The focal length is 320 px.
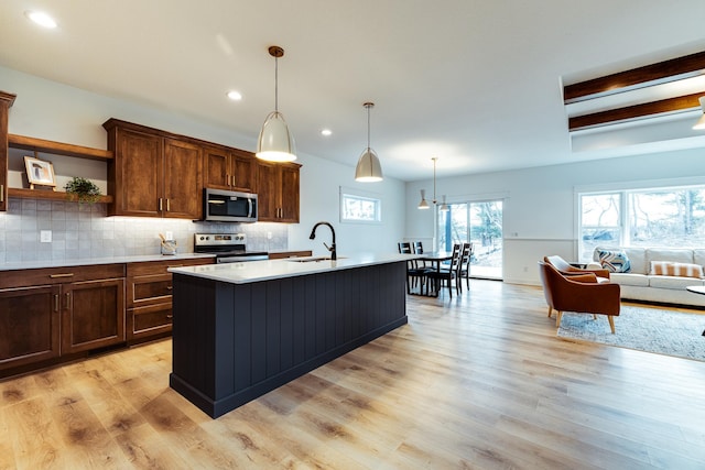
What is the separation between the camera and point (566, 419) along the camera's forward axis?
1.95 m

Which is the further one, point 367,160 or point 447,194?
point 447,194

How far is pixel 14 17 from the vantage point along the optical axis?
2182mm

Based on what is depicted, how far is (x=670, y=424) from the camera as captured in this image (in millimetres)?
1894

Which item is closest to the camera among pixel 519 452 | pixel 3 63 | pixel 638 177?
pixel 519 452

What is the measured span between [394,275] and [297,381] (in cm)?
180

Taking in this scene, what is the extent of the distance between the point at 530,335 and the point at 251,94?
4036mm

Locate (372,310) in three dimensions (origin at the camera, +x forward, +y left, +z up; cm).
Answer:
(343, -22, -82)

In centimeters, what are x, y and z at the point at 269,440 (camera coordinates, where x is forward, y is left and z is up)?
(175, 46, -114)

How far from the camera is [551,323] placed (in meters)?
4.02

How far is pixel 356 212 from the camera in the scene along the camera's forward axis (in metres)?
7.19

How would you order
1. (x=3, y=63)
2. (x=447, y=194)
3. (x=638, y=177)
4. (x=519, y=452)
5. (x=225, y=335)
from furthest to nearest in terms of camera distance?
(x=447, y=194), (x=638, y=177), (x=3, y=63), (x=225, y=335), (x=519, y=452)

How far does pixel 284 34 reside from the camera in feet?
7.68

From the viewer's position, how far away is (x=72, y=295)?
2.77 meters

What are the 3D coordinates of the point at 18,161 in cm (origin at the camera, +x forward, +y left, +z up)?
(294, 310, 68)

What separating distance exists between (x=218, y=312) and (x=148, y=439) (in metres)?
0.75

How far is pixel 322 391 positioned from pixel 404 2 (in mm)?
2707

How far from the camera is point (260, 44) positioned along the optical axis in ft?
8.07

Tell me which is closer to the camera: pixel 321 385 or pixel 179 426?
pixel 179 426

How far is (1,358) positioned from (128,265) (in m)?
1.05

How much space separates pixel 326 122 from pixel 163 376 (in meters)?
3.33

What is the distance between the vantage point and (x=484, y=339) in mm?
3424

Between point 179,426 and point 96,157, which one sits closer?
point 179,426
